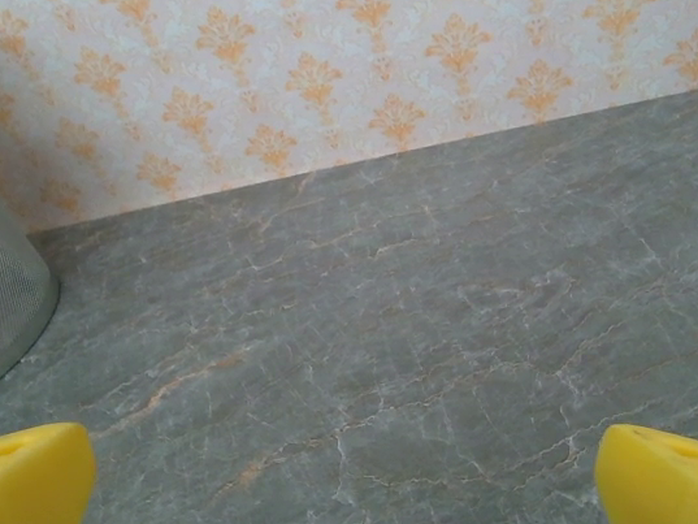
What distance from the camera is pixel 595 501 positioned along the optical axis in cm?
26.3

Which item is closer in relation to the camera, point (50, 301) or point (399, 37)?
point (399, 37)

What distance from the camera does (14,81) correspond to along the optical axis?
1.724 ft

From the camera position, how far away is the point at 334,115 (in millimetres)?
532

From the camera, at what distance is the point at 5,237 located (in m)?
0.476

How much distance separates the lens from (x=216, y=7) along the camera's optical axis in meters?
0.465

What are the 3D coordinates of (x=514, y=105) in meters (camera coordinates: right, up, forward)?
(0.167, 0.158, 0.513)

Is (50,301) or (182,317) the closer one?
(182,317)

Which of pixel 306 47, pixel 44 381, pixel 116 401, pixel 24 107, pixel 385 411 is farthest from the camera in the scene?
pixel 24 107

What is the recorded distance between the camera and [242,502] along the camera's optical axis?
1.030 ft

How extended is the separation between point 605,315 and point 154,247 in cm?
43.8

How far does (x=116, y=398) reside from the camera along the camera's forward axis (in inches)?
15.93

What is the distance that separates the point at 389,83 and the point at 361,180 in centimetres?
9.9

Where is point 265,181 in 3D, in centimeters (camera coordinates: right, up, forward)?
(-9.6, 9.3, 58.2)

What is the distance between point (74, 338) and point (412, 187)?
1.155 ft

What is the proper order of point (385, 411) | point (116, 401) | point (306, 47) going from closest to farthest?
point (385, 411) → point (116, 401) → point (306, 47)

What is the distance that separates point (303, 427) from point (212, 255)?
0.231 metres

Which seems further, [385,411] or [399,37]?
[399,37]

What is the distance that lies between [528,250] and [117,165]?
466 mm

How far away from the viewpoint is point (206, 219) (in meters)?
0.561

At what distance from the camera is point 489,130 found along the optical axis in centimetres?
53.3

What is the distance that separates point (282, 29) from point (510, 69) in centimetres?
22.1

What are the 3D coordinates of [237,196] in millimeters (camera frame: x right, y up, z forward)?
(-127, 74, 575)
